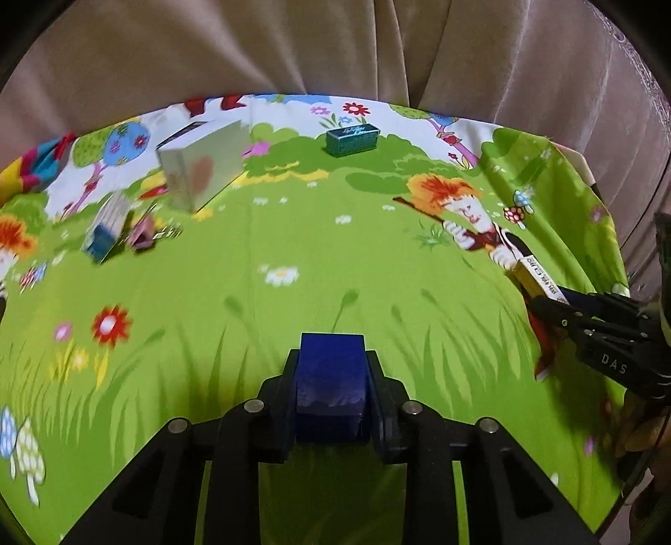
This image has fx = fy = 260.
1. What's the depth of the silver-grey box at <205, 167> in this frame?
18.8 cm
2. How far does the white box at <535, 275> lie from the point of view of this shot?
16.6 cm
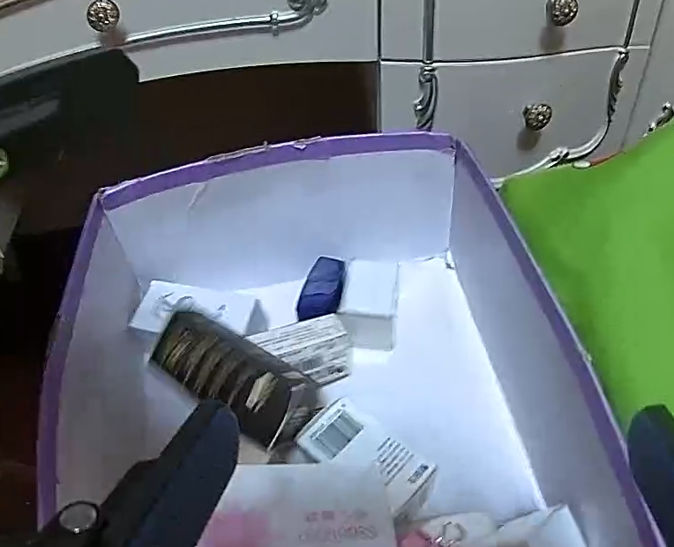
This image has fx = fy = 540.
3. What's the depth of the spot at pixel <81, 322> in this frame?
27.1 cm
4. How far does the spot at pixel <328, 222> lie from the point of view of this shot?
36.2 cm
